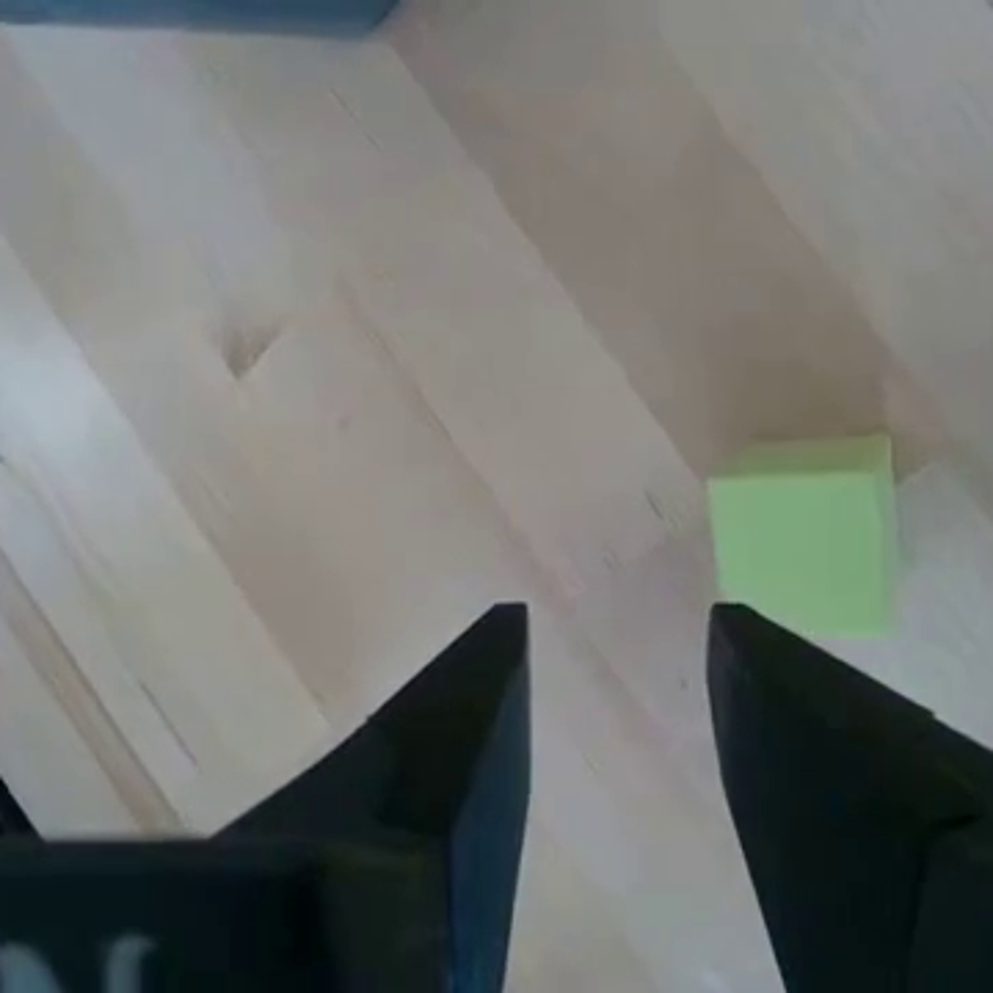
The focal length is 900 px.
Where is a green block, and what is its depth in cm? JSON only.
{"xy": [806, 539], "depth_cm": 16.5}
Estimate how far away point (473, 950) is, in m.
0.06
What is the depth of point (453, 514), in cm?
22.3
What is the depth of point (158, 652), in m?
0.30
